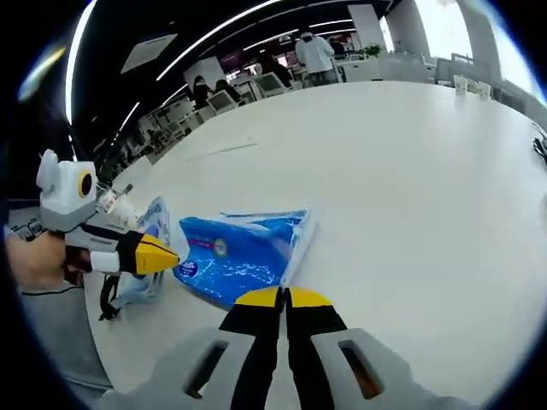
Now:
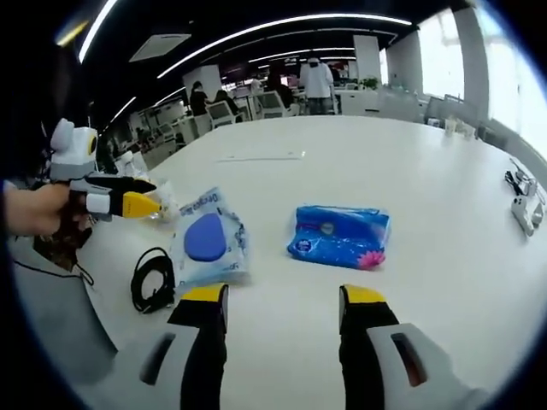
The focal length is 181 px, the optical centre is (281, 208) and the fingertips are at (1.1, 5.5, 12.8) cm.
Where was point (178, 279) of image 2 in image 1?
[118, 293]
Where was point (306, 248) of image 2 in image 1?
[190, 272]
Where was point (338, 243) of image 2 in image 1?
[229, 268]
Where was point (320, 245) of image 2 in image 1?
[209, 270]
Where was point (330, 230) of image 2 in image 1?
[223, 249]
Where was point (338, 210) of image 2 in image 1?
[238, 220]
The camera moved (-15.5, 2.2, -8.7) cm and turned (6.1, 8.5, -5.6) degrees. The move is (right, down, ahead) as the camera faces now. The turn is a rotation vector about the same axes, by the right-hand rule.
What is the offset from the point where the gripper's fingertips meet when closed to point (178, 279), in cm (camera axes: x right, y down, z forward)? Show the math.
Match in image 1: (118, 293)
Lens distortion: too large to triangulate
Depth ≈ 20.8 cm
Right of the camera ≈ -14.4 cm
Down from the camera ≈ 10.0 cm
Offset = (right, down, depth) − fingertips = (-14.4, 10.0, 20.8) − (1.1, 5.5, 12.8) = (-15.5, 4.5, 8.0) cm
Would the fingertips close on that exact spot? no
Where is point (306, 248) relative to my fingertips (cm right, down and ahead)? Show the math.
Match in image 1: (190, 272)
Lens distortion: large, but it has little effect on this depth
Without the rotation = (190, 272) rotated by (-6.1, -8.5, 5.6) degrees = (140, 290)
Disparity in x = 140 − 306 = -166 px
Pixels from centre = 140 − 281 = -141 px
Depth = (focal length × move right − pixels from centre × move ahead) ÷ disparity = (181 × (-15.5) − (-141) × (-8.7)) ÷ (-166) = (-2805.5 − 1226.7) ÷ (-166) = -4032.2 ÷ (-166) = 24.3 cm
Right of the camera ≈ 3.5 cm
Down from the camera ≈ 5.5 cm
Offset = (right, down, depth) − fingertips = (3.5, 5.5, 24.3) − (1.1, 5.5, 12.8) = (2.4, 0.0, 11.5) cm
Would the fingertips close on that exact spot? no
